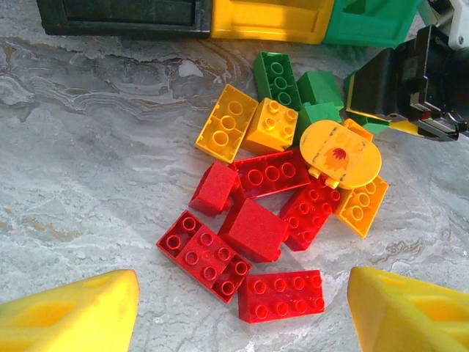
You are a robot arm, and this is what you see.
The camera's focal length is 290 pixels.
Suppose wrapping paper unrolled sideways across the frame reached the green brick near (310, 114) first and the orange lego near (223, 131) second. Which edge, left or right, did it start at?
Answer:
Right.
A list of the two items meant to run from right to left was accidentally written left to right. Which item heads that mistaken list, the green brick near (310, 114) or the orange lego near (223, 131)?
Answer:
The orange lego.
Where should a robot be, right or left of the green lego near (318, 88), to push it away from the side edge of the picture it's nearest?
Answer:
Right.
